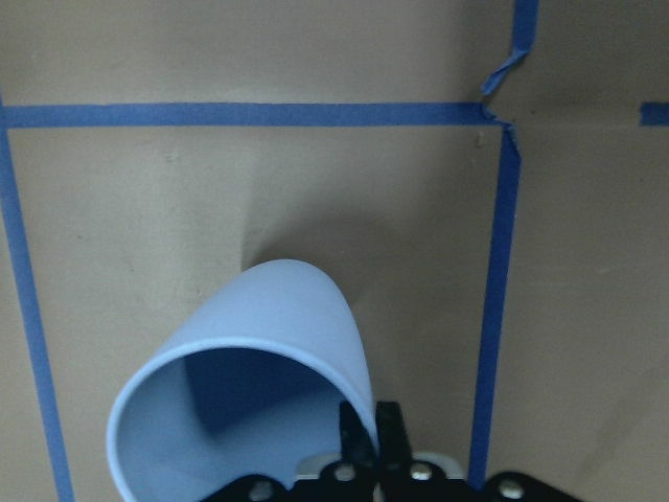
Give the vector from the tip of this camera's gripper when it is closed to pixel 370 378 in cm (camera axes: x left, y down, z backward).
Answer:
(-0.5, 0.9, -9.7)

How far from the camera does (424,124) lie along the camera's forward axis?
8.62 inches

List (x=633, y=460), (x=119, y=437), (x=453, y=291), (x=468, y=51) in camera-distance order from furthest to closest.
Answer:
1. (x=633, y=460)
2. (x=453, y=291)
3. (x=468, y=51)
4. (x=119, y=437)

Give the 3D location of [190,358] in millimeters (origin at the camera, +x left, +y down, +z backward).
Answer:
(57, 42, -187)

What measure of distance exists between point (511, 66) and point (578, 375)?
161 millimetres

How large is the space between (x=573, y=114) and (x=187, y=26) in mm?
174

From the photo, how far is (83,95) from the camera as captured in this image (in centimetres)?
21.9

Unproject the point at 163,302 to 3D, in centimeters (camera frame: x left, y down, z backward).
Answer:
(9.0, 2.7, -24.8)

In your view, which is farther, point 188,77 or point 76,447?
point 76,447

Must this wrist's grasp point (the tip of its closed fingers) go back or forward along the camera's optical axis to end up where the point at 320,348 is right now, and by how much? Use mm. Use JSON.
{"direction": "back", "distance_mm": 23}

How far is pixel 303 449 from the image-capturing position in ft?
0.610

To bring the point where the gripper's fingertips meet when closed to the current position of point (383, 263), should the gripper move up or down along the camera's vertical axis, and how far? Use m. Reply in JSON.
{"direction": "up", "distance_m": 0.052}

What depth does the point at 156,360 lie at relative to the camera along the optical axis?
13.1cm

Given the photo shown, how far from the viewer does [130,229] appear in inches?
9.34

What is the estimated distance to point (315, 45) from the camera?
21.1cm

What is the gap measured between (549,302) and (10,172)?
10.64 inches

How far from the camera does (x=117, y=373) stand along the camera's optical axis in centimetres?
26.1

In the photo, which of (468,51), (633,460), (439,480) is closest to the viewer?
(439,480)

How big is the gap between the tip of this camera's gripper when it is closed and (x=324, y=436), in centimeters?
3.5

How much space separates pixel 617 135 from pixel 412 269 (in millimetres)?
111

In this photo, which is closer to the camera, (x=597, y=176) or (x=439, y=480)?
(x=439, y=480)

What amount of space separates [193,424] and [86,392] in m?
0.124

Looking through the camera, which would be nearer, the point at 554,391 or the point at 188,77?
the point at 188,77

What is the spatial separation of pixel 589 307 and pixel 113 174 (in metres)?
0.242

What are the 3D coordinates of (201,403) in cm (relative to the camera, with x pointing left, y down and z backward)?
(5.3, 5.9, -18.6)

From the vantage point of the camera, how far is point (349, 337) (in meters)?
0.172

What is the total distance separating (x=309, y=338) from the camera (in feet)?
0.463
